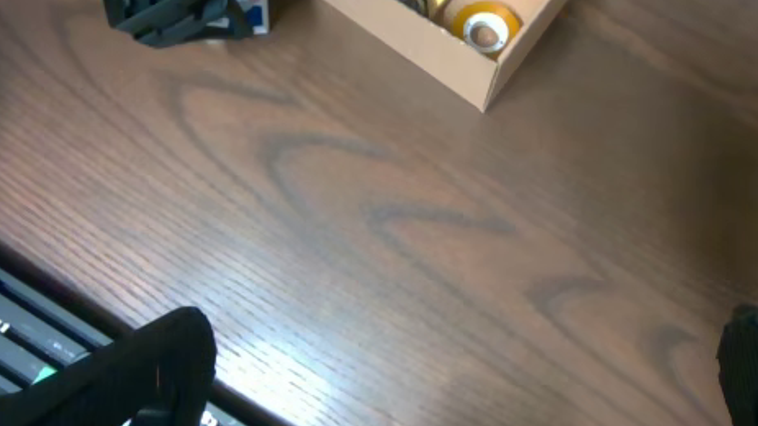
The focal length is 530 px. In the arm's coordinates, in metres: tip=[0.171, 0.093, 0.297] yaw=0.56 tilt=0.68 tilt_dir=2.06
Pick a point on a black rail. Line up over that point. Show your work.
Black rail: at (5, 328)
Going straight down, the gripper lands at: (433, 305)
Error right in the picture: about -0.289 m
Error up in the picture: about -0.018 m
Picture right, in the arm's axes = (cos(yaw), sin(yaw)) = (cos(0.56), sin(0.56)) = (0.847, 0.531)
Picture up, in the arm's axes = (-sin(yaw), cos(yaw)) = (-0.531, 0.847)
Move = error right * picture right + error up * picture up = -0.289 * (0.847, 0.531) + (-0.018) * (-0.531, 0.847) = (-0.235, -0.169) m
Target = tip + move = (0.171, 0.093) + (-0.235, -0.169) = (-0.064, -0.076) m
Distance to move = sqrt((-0.235)^2 + (-0.169)^2) = 0.289 m
Already lined up (within 0.02 m)? 0.289 >= 0.02, so no
